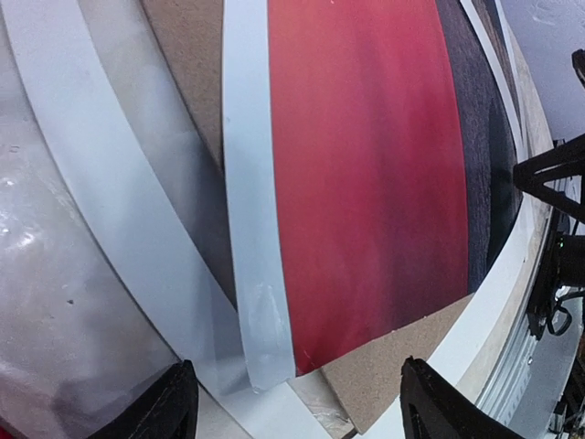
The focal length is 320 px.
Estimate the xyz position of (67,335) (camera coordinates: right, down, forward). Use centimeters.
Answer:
(-6.7, 3.4, 7.6)

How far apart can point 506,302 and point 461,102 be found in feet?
0.557

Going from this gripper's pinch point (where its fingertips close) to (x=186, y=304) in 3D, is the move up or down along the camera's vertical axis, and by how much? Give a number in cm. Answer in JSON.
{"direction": "up", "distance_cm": 2.4}

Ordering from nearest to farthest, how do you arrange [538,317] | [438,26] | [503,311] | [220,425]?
[220,425] < [438,26] < [503,311] < [538,317]

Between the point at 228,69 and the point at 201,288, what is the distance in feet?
0.243

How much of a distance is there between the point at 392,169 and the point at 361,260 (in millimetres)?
45

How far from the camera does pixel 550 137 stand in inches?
12.85

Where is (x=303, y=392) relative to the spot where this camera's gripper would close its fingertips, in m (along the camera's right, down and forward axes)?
(0.003, 0.020, 0.025)

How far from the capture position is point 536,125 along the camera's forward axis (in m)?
0.287

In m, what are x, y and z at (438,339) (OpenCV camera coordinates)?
(0.085, 0.070, 0.169)

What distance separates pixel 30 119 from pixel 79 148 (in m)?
0.019

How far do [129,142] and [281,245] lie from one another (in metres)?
0.061

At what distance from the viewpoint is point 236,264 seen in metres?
0.105

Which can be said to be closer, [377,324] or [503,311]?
[377,324]

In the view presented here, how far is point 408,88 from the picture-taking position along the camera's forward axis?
15.0cm

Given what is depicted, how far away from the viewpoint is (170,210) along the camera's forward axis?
0.094 meters

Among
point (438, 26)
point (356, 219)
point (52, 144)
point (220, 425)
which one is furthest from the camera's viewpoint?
point (438, 26)

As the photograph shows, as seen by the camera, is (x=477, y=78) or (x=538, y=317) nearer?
(x=477, y=78)

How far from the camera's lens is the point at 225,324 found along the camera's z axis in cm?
10.3

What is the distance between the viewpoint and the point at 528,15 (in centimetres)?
28.9

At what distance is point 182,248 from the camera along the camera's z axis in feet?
0.314

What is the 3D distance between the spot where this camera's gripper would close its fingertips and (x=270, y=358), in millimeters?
20

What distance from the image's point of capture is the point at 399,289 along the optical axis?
147 mm

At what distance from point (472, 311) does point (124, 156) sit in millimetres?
217

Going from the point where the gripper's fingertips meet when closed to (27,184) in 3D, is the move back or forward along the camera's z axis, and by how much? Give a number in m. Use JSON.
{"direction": "back", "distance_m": 0.024}

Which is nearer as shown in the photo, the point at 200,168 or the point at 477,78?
the point at 200,168

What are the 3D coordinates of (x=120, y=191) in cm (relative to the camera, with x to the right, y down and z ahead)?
(-5.1, -0.8, 8.6)
